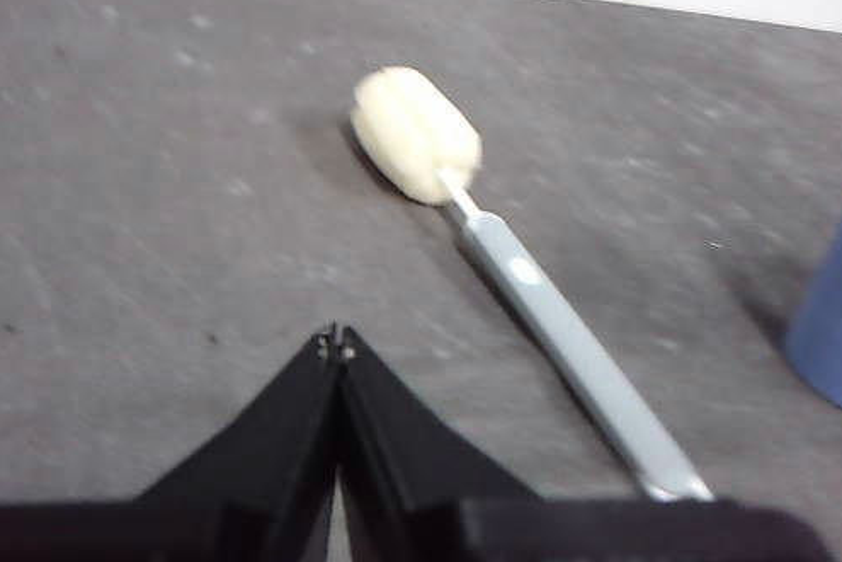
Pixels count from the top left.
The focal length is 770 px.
Q: Report the horizontal and vertical correction that brings the gripper in line with the grey handle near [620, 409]. (Unit: mm) Number only. Use signs: + is right and down.
A: [110, 110]
Q: gripper pushed 300 mm where it points... still short of the grey handle? Answer yes or no.
A: no
